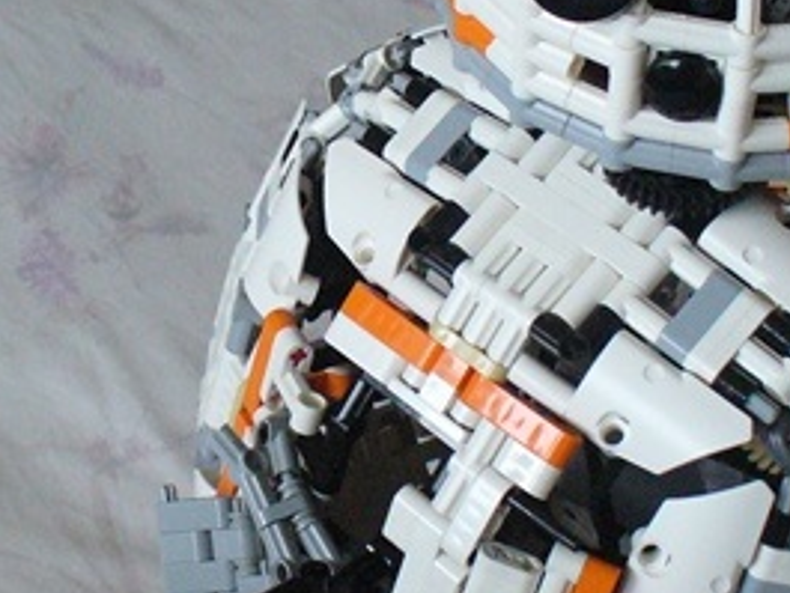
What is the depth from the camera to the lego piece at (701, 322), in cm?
46.8
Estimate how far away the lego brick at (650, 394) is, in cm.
45.9
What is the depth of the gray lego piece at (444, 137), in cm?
50.0
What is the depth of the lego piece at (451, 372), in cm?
49.3
